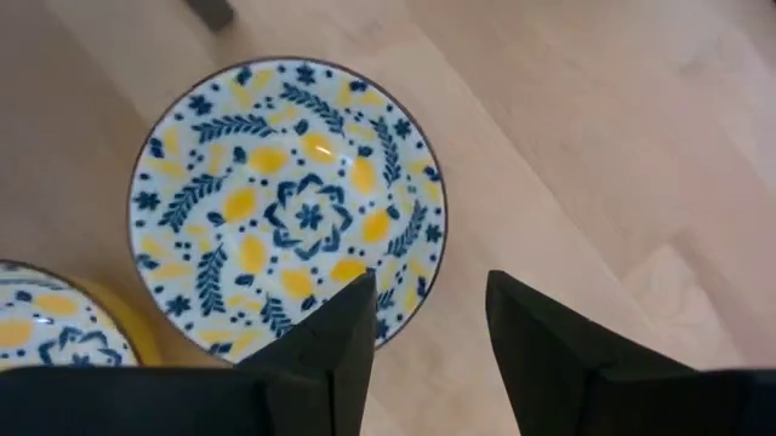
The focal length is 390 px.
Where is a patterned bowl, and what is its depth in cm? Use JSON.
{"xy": [286, 193], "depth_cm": 19.2}
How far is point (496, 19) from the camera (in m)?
0.201
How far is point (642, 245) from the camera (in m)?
0.202
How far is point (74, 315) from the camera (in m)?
0.187
